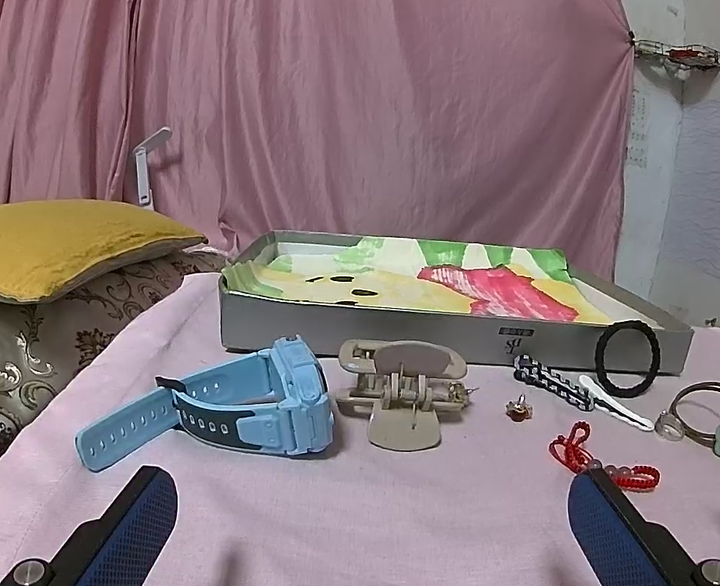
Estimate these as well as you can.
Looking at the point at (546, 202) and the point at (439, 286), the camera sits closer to the point at (439, 286).
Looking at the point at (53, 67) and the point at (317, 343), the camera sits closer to the point at (317, 343).
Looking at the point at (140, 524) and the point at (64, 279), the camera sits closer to the point at (140, 524).
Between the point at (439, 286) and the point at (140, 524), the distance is 409 millimeters.
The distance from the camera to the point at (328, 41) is 1270 millimeters.
